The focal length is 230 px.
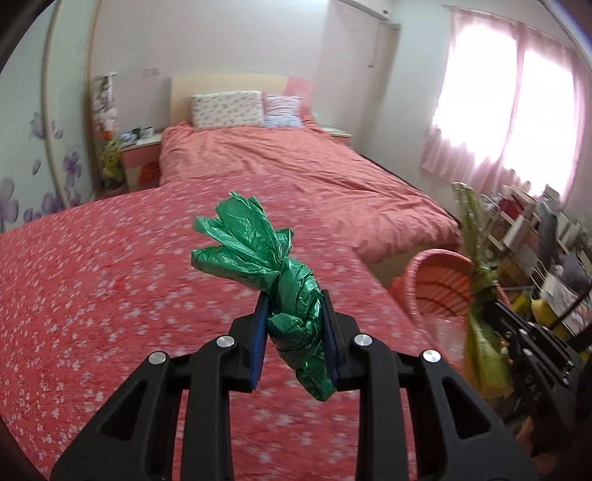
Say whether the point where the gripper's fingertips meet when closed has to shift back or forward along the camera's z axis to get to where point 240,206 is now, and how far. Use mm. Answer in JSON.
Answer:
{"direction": "forward", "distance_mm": 20}

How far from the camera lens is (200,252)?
126 mm

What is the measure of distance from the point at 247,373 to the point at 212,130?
2.110 m

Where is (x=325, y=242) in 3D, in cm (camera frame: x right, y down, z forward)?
(4.6, 0.1, 34.6)

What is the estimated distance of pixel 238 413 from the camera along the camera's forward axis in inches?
5.84

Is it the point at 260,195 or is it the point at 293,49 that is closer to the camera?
the point at 260,195

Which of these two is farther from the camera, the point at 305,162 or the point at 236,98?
the point at 236,98

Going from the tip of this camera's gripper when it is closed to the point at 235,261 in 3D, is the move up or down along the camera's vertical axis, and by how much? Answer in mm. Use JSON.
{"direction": "up", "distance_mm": 24}

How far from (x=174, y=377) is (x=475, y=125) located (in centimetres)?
276.7

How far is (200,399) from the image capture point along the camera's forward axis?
0.047m

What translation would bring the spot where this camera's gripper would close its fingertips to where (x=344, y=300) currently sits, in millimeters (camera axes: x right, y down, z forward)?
(60, 36, 134)

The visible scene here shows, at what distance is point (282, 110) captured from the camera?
2.069 meters

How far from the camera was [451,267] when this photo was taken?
40.2 cm

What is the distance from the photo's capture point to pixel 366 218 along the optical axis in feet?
2.910

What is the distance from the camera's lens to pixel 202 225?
0.137 metres

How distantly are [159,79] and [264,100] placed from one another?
1113 mm

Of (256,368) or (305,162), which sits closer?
(256,368)

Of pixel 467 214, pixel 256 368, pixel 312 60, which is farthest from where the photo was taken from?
pixel 312 60

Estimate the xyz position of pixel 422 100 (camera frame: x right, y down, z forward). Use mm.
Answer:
(1568, -1739, 2083)

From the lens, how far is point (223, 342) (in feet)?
0.237

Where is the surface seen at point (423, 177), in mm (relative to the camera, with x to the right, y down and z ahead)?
(1576, -791, 2403)

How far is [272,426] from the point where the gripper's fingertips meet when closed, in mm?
121

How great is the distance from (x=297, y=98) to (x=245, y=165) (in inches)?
59.19

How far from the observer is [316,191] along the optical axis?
1.064 m

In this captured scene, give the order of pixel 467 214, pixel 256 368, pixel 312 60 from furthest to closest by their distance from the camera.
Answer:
1. pixel 312 60
2. pixel 467 214
3. pixel 256 368

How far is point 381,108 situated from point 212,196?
3179 mm

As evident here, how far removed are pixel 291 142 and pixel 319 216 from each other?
1.507 m
